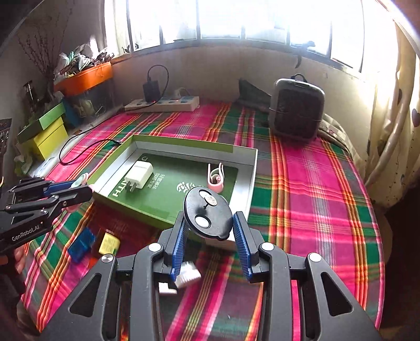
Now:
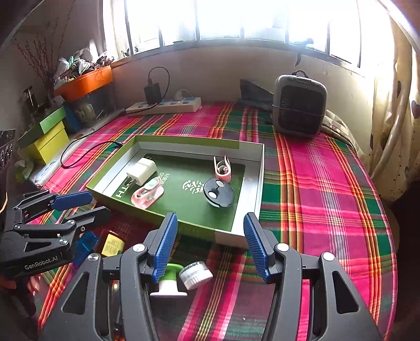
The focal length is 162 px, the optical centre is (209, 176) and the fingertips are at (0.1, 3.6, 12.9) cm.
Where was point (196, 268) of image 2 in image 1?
[185, 268]
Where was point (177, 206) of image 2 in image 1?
[170, 207]
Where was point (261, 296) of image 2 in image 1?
[247, 296]
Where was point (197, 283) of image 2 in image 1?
[186, 282]
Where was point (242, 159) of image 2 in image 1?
[235, 163]
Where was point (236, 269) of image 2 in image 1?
[223, 270]
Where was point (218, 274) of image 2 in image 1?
[207, 274]
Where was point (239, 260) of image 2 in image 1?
[226, 262]
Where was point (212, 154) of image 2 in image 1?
[206, 157]
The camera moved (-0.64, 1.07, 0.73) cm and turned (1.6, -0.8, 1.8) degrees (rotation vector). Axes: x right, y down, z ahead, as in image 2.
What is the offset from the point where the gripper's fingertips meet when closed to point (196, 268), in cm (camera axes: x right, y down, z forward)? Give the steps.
Same point in image 1: (185, 268)
Lens distortion: too large to triangulate
Depth by eye ≈ 12.7 cm
Right of the camera ≈ -1.1 cm
Down from the camera ≈ 8.3 cm
Offset = (right, down, depth) - fingertips = (-1.1, 8.3, 12.7) - (0.1, 3.6, 12.9) = (-1.2, 4.7, -0.2) cm
Is that point where the fingertips would close? no
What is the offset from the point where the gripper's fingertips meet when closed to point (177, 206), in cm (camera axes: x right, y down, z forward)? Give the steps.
Same point in image 1: (170, 207)
Lens distortion: small
With the camera's turn undone = (170, 207) rotated by (-1.6, 0.8, -1.8) degrees = (173, 213)
Disparity in y = 213 - 206 = 7 px, too small to triangulate
Depth by eye ≈ 20.7 cm
Right of the camera ≈ -4.2 cm
Down from the camera ≈ 4.0 cm
Offset = (right, down, depth) - fingertips = (-4.2, 4.0, 20.7) - (0.1, 3.6, 12.9) = (-4.3, 0.4, 7.8) cm
Is that point where the fingertips would close? no
